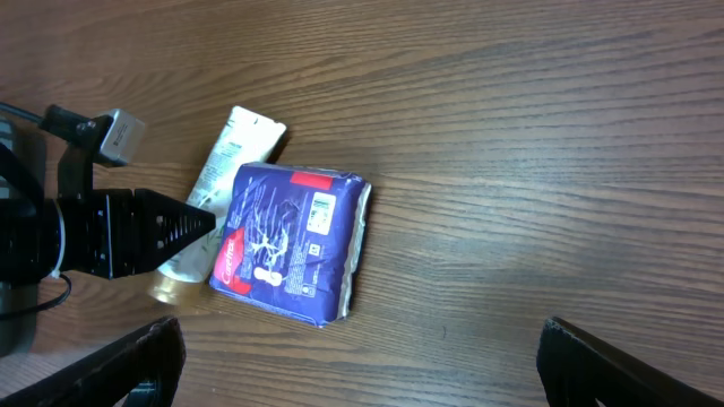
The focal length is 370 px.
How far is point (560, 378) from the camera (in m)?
0.09
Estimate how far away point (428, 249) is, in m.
0.33
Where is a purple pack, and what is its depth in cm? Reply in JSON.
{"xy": [285, 266], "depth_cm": 30.5}
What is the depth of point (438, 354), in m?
0.31
